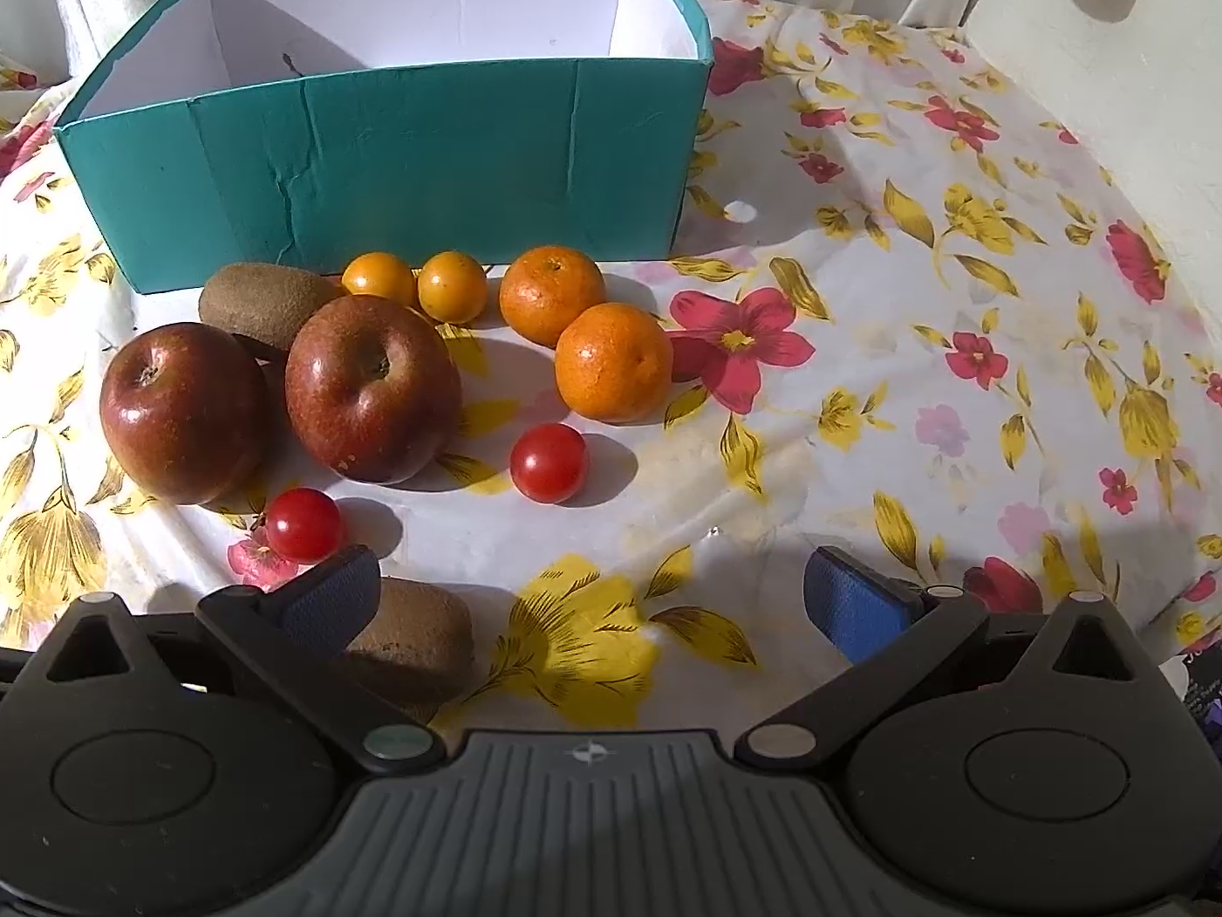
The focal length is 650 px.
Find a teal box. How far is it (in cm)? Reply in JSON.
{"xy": [491, 92], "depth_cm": 22.6}
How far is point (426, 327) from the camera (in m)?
0.226
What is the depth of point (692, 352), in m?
0.286
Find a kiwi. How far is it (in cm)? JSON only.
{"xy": [263, 305], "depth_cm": 23.9}
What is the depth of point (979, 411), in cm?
28.7
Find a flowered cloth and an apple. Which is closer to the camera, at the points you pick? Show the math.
Flowered cloth: pixel (941, 360), depth ~ 30.3 cm
Apple: pixel (374, 400), depth ~ 20.9 cm
Compare the depths: 20.9 < 30.3
Closer to the camera: apple
